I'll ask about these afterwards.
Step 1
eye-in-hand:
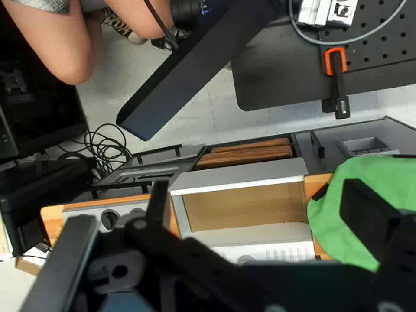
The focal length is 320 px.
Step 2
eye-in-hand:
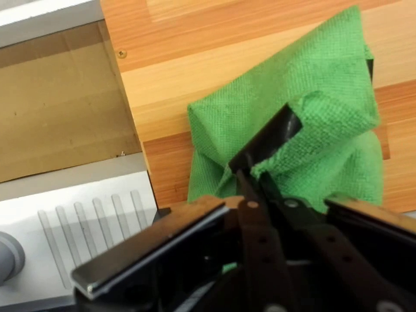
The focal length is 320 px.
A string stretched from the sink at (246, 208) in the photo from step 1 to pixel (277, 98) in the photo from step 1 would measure 423 mm.
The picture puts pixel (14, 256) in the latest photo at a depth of 300 mm.
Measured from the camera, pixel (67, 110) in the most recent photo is 370 mm away.
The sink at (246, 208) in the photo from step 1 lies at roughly 873 mm from the camera.
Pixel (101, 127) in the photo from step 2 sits 377 mm from the camera.
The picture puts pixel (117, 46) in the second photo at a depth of 259 mm.
